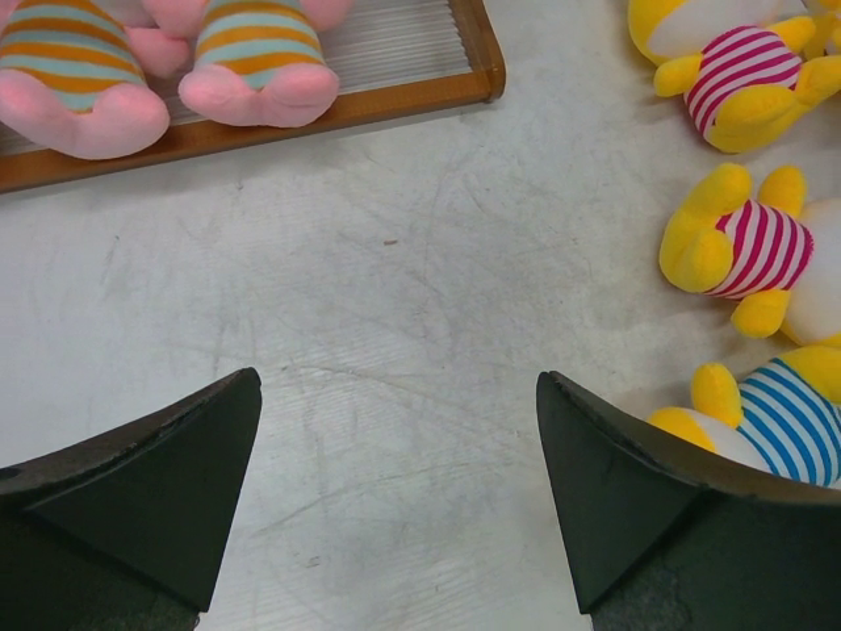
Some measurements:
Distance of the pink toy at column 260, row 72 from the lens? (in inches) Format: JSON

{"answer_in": 12.9}

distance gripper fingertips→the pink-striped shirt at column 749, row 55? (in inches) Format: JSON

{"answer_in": 16.4}

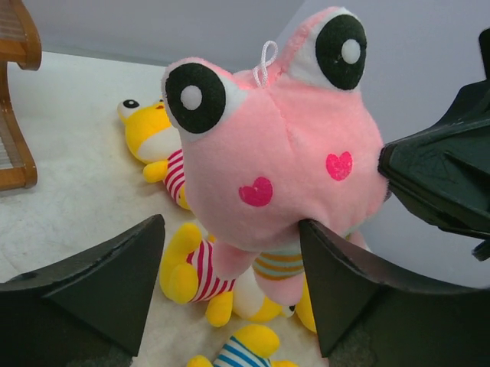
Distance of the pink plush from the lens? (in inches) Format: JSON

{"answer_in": 4.9}

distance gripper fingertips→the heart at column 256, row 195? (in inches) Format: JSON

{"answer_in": 1.1}

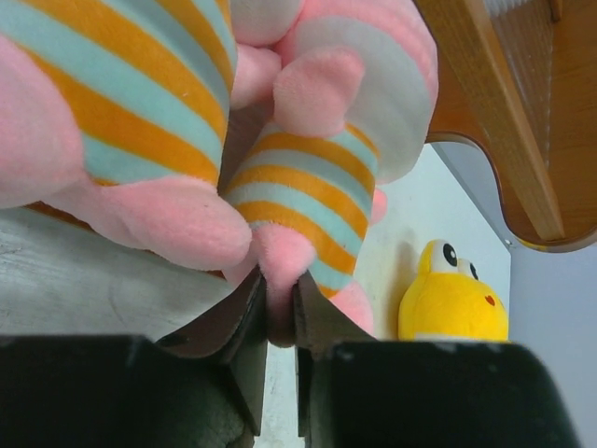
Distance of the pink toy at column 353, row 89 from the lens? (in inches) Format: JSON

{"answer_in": 5.3}

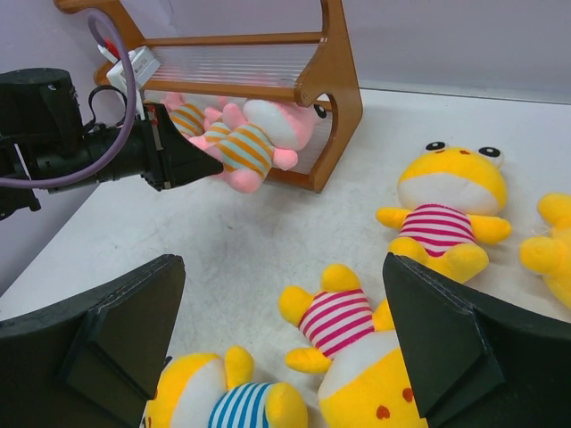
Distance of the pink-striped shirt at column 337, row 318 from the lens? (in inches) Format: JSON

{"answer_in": 14.2}

